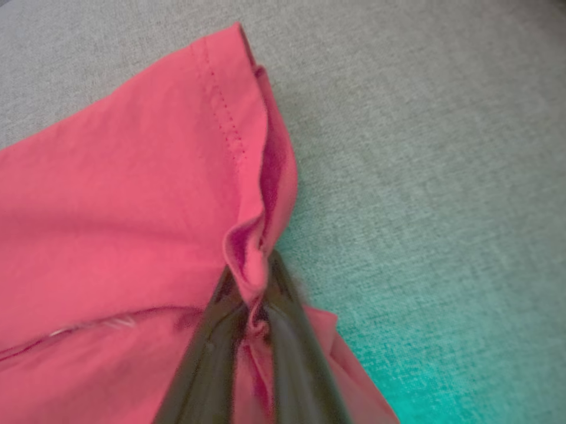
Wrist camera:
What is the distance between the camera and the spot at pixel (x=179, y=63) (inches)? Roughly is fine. 4 in
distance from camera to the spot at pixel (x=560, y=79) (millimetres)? 110 mm
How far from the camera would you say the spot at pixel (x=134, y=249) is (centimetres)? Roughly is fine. 10 cm
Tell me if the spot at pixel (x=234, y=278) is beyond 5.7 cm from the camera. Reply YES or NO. YES
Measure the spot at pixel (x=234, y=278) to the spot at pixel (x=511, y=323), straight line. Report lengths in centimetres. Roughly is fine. 8 cm
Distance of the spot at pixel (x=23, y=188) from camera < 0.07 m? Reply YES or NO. NO
